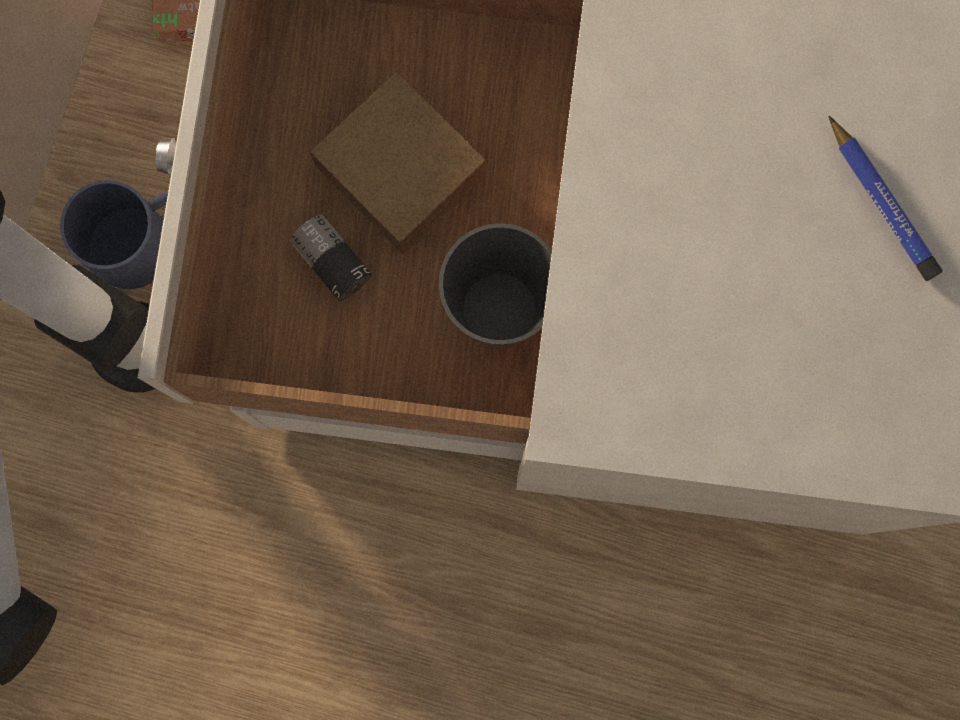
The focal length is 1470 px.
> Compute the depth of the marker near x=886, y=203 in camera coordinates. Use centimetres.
I'd estimate 99.6 cm.
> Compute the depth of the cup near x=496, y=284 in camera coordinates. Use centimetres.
I'd estimate 115.4 cm.
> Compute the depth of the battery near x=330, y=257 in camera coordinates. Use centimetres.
I'd estimate 112.8 cm.
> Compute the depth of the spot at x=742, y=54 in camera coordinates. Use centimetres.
I'd estimate 102.6 cm.
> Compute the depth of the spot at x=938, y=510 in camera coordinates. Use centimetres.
I'd estimate 97.8 cm.
